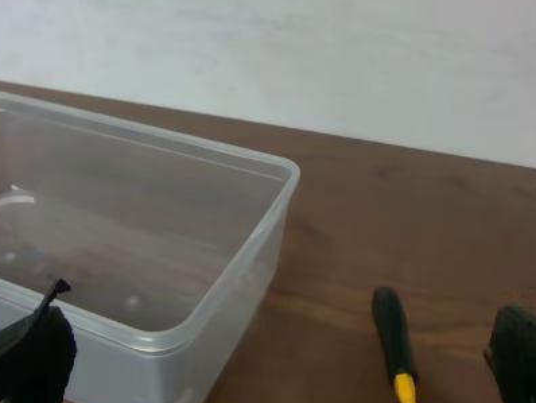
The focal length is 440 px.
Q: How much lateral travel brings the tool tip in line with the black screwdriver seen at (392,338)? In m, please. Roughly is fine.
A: 0.08 m right
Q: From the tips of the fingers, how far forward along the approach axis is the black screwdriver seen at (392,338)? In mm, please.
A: 156 mm
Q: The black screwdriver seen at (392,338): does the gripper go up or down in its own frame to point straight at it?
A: down
